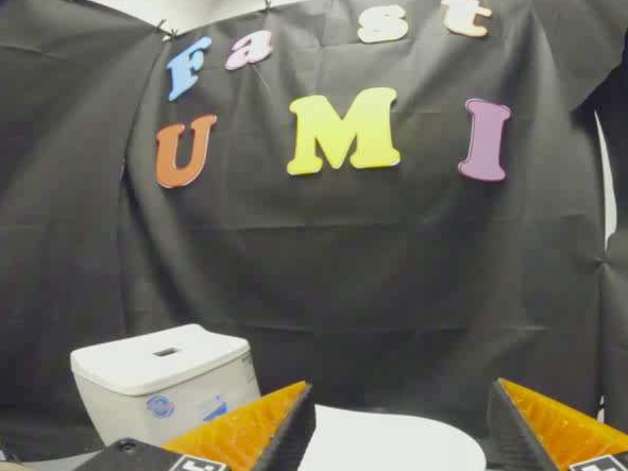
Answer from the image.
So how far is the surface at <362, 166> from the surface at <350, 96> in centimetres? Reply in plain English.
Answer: My estimate is 30.4cm.
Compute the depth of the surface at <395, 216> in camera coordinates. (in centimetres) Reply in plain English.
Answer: The camera is 99.7cm from the surface at <395, 216>.
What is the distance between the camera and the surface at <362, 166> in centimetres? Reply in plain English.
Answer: 103.5cm from the camera.
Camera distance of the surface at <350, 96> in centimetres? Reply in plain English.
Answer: Estimated at 107.6cm.
